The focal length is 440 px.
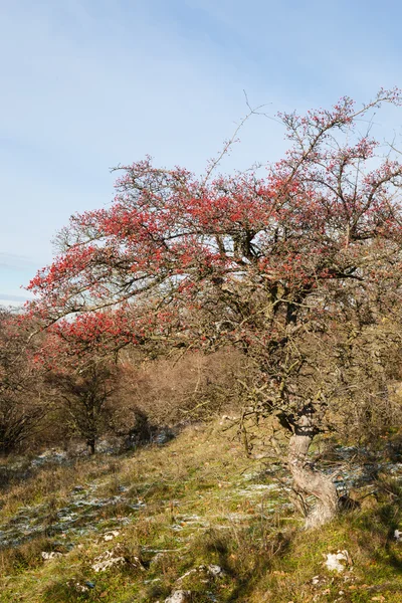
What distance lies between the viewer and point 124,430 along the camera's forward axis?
18.8 metres

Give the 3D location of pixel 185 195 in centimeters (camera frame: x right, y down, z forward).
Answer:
(-34, -230, 948)

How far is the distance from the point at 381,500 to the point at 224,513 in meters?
2.71

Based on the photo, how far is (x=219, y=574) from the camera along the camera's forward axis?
5676 millimetres

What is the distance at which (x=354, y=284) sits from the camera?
845cm

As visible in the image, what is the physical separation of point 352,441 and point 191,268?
277 inches

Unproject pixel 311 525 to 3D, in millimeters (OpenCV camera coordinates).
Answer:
(1630, 3312, 6469)

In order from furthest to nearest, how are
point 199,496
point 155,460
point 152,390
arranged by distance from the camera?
point 152,390 > point 155,460 > point 199,496

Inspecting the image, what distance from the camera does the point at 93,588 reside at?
18.5ft

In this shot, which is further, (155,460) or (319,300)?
(155,460)

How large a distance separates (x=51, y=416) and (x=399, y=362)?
13851mm

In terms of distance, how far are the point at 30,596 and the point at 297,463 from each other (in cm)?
400

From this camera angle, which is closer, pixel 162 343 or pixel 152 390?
pixel 162 343

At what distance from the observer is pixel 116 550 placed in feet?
20.7

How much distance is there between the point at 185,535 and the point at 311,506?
83.5 inches

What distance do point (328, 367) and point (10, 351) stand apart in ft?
20.0

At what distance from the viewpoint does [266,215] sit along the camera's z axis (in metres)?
8.18

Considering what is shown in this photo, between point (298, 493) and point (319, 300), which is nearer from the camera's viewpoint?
point (298, 493)

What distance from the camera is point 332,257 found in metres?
8.29

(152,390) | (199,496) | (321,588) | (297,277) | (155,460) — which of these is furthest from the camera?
(152,390)

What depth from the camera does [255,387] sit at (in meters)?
6.25

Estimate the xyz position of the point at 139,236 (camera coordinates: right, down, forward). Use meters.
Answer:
(-1.22, -1.28, 8.60)

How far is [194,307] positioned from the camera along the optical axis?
8070 mm
